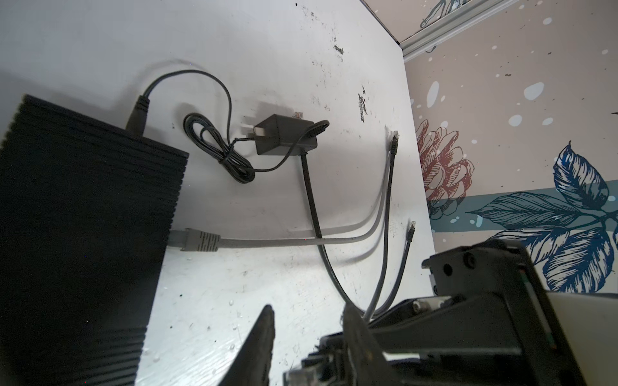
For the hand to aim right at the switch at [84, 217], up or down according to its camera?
up
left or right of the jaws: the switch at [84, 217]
left
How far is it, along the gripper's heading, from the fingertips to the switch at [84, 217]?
21 millimetres
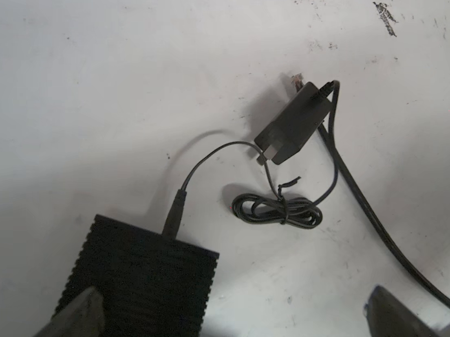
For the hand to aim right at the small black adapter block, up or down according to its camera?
up
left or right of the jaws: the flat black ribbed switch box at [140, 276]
left
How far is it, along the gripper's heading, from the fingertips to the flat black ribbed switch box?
30 millimetres
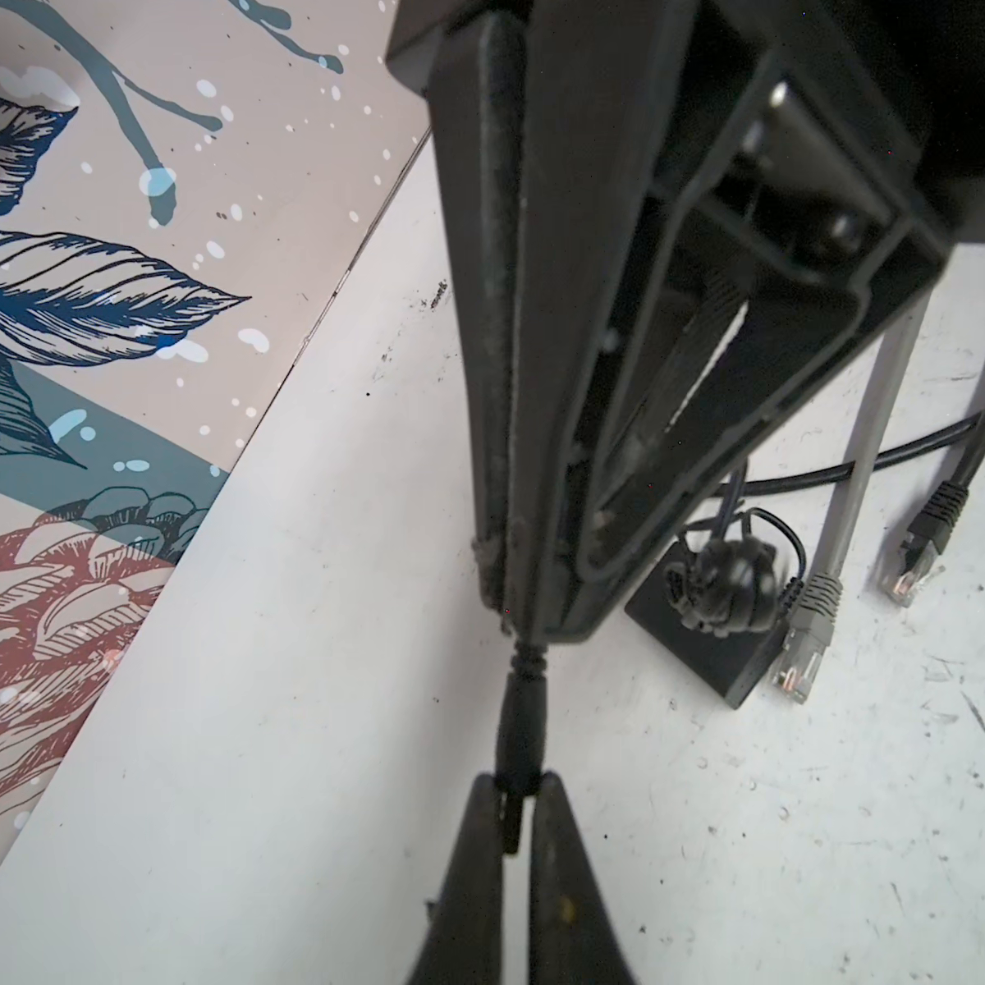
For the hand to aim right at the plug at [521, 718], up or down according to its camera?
up
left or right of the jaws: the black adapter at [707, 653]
right
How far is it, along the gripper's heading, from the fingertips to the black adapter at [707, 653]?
101 millimetres
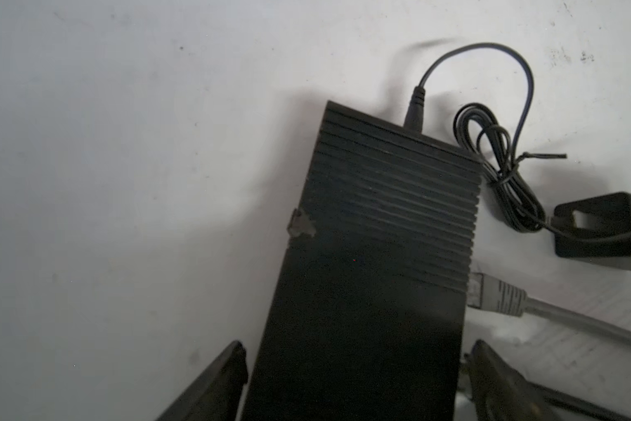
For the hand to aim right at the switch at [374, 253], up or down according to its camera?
up
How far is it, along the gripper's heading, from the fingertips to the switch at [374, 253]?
14 millimetres
